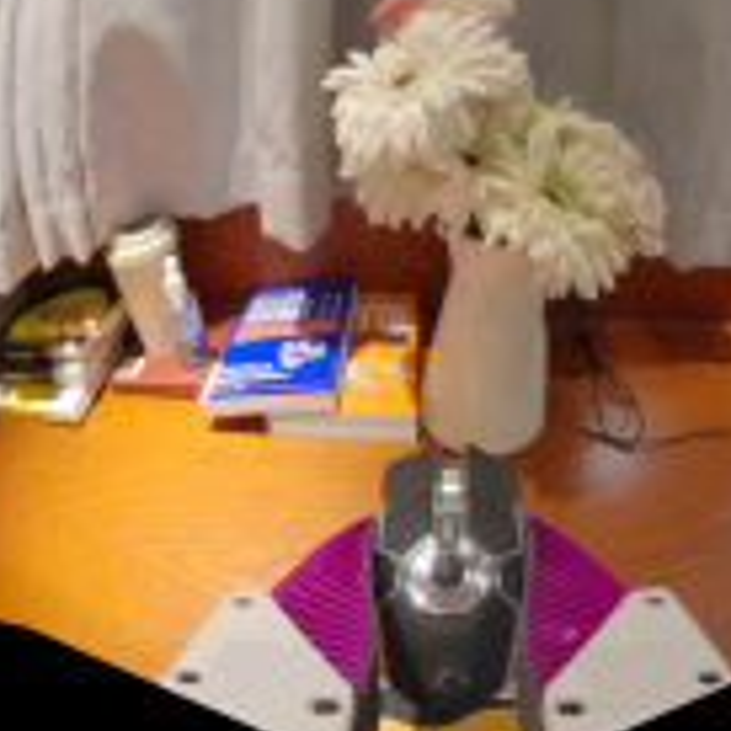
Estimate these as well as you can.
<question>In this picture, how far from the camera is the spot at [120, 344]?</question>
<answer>I'd say 58.0 centimetres.</answer>
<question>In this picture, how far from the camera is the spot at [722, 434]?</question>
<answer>I'd say 41.2 centimetres.</answer>
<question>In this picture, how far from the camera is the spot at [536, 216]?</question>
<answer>I'd say 23.2 centimetres.</answer>
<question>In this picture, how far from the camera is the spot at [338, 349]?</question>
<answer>I'd say 48.2 centimetres.</answer>
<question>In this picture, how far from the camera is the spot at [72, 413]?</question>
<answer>I'd say 48.5 centimetres.</answer>
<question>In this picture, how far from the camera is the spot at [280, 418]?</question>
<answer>I'd say 46.0 centimetres.</answer>
